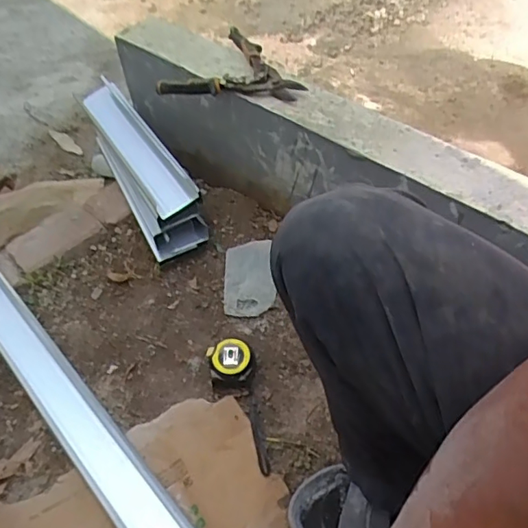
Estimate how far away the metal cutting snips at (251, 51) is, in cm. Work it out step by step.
Edge pixels: (157, 82), (308, 90)
True span ≈ 24.9 cm
Span in the image = √((308 − 157)² + (90 − 82)²) = 151 px
Focal length ≈ 530 px
Distance from the camera = focal length × true span / span in the image = 530 × 24.9 / 151 = 87.4 cm
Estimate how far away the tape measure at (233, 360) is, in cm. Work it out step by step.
Edge pixels: (206, 357), (254, 357)
True span ≈ 7.0 cm
Span in the image = 254 − 206 = 48 px
Distance from the camera = focal length × true span / span in the image = 530 × 7.0 / 48 = 77.3 cm
